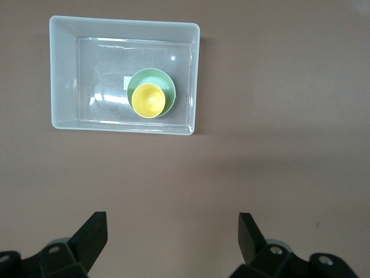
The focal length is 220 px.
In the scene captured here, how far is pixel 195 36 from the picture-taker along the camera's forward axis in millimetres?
511

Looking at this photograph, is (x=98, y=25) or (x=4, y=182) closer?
(x=98, y=25)

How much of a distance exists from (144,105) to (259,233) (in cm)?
45.1

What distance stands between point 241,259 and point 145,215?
314 millimetres

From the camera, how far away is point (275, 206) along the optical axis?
63.9 centimetres

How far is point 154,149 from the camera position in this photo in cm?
61.3

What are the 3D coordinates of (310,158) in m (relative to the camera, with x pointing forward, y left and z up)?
(0.622, -0.346, -0.047)

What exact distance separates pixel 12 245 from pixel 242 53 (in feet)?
2.752

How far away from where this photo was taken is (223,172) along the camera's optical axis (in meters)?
0.623

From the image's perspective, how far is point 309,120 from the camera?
0.608 m

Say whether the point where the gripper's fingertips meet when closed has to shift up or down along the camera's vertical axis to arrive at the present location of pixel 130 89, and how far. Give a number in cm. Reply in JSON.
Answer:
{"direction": "up", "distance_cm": 19.2}

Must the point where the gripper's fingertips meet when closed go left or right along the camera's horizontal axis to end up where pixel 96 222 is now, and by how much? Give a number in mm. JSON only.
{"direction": "left", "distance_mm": 44}

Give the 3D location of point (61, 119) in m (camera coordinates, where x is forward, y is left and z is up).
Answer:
(0.533, 0.300, 0.052)

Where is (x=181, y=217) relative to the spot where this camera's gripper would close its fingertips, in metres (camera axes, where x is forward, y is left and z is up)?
(0.475, 0.006, -0.156)

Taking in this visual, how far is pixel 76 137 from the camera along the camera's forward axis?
60.6 centimetres

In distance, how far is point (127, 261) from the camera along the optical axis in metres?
0.655

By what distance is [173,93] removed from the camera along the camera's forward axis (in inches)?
22.28

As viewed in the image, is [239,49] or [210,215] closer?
[239,49]

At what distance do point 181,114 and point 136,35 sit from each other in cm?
22.4

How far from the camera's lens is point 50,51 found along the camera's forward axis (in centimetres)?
48.7

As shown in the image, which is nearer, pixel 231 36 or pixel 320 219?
pixel 231 36

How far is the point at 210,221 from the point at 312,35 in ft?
1.878

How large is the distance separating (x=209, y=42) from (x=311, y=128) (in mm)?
362

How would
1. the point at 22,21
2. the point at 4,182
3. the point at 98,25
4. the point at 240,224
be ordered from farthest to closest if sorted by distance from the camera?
the point at 4,182
the point at 22,21
the point at 98,25
the point at 240,224

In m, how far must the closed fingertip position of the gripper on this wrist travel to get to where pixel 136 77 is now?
0.470

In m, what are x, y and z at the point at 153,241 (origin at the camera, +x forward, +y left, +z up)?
(0.648, 0.097, -0.291)

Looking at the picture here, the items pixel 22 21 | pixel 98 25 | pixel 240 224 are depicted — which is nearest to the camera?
pixel 240 224
